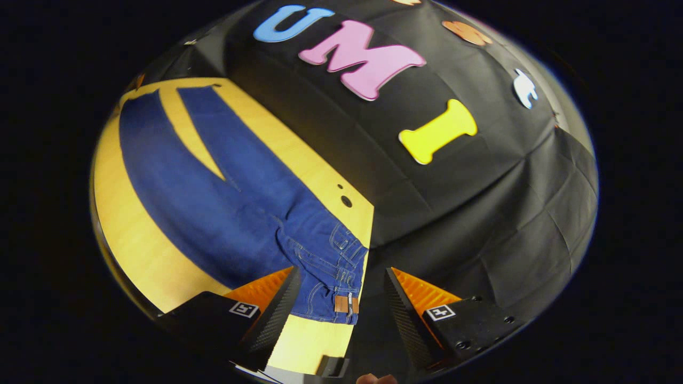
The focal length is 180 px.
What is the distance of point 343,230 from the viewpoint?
0.46 meters

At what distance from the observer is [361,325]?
47.6 cm

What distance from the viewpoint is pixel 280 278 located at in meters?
0.11

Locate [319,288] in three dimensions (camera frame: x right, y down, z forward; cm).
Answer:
(-4.1, 19.2, 26.9)

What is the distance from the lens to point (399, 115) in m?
0.46

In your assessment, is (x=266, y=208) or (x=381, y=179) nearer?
(x=266, y=208)

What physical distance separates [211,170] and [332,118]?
0.42 metres

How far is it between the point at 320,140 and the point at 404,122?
0.31 meters

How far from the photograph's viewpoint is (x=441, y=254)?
22.19 inches

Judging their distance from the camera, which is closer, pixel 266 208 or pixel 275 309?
pixel 275 309

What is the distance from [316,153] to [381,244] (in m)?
0.57

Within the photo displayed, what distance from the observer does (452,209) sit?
2.059 feet

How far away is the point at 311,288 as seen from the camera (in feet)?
0.84

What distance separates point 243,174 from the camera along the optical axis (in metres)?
0.34

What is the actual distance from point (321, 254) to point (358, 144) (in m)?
0.42

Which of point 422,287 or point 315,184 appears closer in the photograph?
point 422,287

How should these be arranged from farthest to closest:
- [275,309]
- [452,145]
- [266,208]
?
[452,145] → [266,208] → [275,309]

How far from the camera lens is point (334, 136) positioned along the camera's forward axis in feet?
1.86

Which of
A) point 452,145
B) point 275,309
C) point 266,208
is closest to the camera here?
point 275,309

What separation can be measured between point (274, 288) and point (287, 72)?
2.225 feet

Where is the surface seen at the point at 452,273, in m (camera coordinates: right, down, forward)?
(0.415, 0.329, 0.483)

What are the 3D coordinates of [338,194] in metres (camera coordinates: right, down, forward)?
(-0.015, -0.007, 0.589)

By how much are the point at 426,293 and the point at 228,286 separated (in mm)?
256
